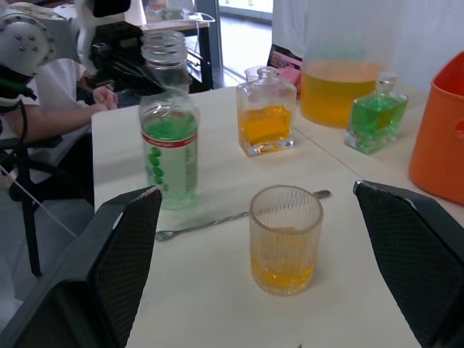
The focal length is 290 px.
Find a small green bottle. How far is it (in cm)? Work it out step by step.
Location: (378, 112)
Edge pixels: (366, 153), (388, 73)
Apparent size = √((388 − 366)² + (153 − 73)²) = 83 px
Physical size ≈ 13.6 cm
Depth = focal length × physical size ÷ apparent size = 290 × 13.6 ÷ 83 = 47.5 cm
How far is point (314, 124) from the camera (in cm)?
60.1
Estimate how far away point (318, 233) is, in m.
0.25
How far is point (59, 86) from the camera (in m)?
0.92
